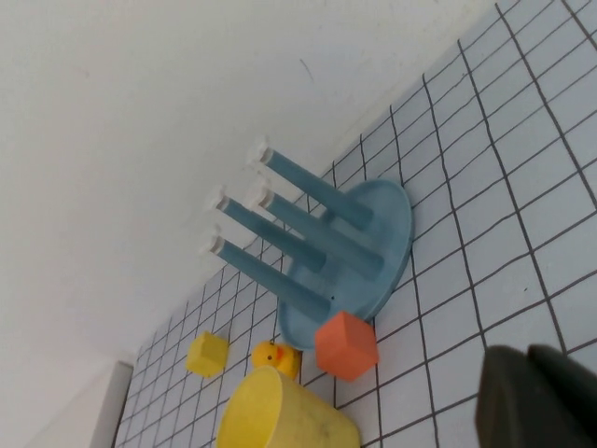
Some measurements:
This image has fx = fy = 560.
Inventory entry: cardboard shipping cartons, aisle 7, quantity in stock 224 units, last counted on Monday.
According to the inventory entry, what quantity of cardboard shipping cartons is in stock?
224 units
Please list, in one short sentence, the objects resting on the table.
The table holds a blue stand with four pegs, a reddish-orange block, a yellow block, a small toy duck and a yellow cup.
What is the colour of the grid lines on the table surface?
Black
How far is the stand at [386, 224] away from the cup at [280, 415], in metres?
The stand at [386, 224] and the cup at [280, 415] sit about 0.198 metres from each other.
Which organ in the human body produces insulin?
The pancreas
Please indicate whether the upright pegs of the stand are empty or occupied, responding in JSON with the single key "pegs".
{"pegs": "empty"}
